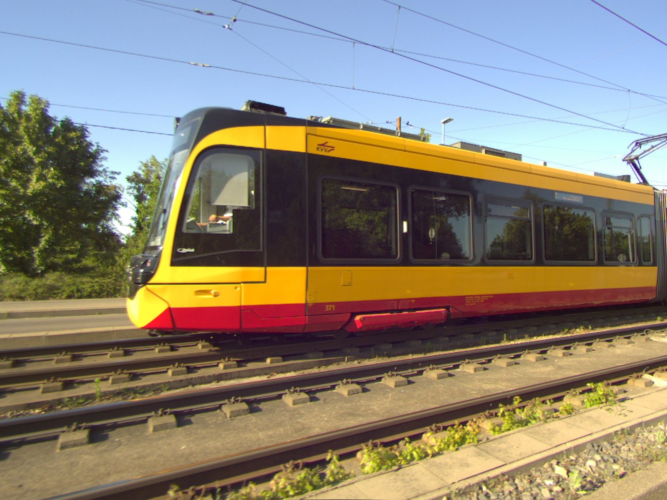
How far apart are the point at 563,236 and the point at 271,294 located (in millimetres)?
10592

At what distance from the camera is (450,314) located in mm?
7288

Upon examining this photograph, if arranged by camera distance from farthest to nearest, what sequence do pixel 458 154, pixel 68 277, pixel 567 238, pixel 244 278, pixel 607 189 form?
pixel 68 277 → pixel 567 238 → pixel 607 189 → pixel 458 154 → pixel 244 278

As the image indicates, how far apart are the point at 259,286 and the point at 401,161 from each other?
3.10 meters

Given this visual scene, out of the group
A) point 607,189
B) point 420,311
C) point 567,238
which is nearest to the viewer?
point 420,311

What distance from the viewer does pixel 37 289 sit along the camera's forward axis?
13.0m

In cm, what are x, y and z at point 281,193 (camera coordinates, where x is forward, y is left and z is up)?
(602, 76, 79)

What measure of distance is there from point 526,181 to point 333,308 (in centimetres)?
513

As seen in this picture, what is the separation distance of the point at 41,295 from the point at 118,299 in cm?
249

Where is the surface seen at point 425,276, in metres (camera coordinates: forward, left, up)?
(7.05, -1.58, -0.45)

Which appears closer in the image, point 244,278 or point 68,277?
point 244,278

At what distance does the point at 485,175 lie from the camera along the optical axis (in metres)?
7.89

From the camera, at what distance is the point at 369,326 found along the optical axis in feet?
22.7

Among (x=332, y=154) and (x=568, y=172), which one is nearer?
(x=332, y=154)

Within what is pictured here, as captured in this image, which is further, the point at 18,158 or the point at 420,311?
the point at 18,158

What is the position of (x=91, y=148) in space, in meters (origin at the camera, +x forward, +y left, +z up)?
(14.55, 8.45, 3.41)

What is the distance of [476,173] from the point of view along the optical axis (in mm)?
7749

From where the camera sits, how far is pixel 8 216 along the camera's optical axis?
44.9ft

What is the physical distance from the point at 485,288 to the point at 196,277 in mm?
5245

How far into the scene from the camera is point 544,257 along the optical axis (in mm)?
8682

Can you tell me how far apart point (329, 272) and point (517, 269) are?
432 cm

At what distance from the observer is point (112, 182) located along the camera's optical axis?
4278cm

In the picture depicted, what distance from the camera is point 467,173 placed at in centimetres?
764
